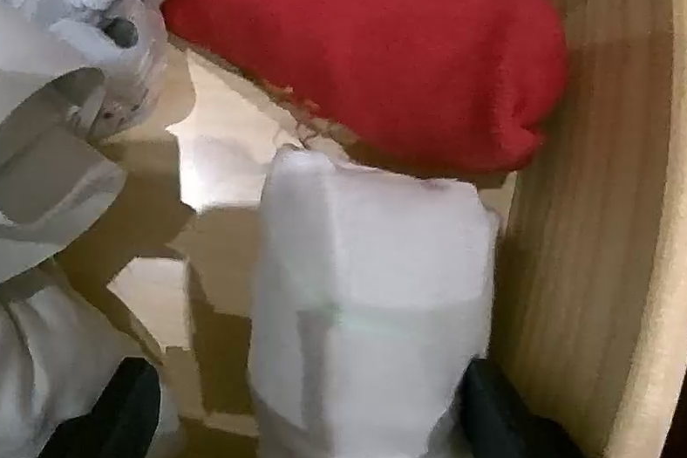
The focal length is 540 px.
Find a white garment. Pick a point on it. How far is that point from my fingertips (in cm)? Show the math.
Where the fingertips would meet: pixel (314, 374), depth ≈ 12.9 cm
White garment: pixel (375, 270), depth ≈ 9.2 cm
Forward = object depth - fingertip depth = 9.2 - 12.9 = -3.7 cm
Right of the fingertips ≈ 1.0 cm
Down from the fingertips ≈ -2.9 cm
Total distance = √(forward² + right² + down²) = √((-3.7)² + 1.0² + (-2.9)²) = 4.8 cm
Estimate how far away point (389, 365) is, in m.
0.093
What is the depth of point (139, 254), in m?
0.134
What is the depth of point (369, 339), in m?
0.092
